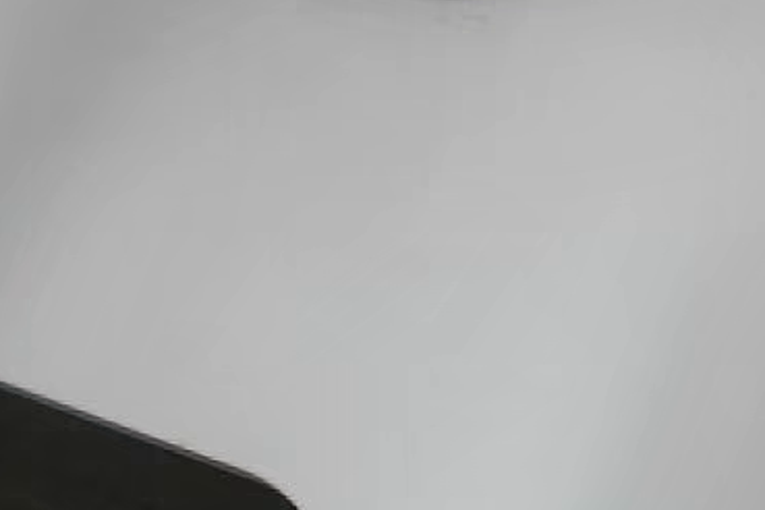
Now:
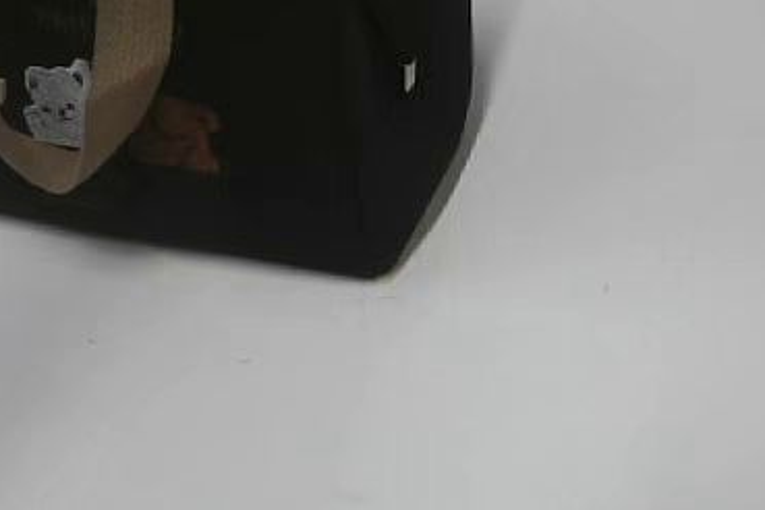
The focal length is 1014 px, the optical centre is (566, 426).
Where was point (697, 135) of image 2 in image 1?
out of view
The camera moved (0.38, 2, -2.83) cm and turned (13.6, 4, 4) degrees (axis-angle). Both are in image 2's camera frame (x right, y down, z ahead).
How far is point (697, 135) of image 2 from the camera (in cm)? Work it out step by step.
Match in image 1: out of view, so can't triangulate
Estimated depth: about 44.6 cm
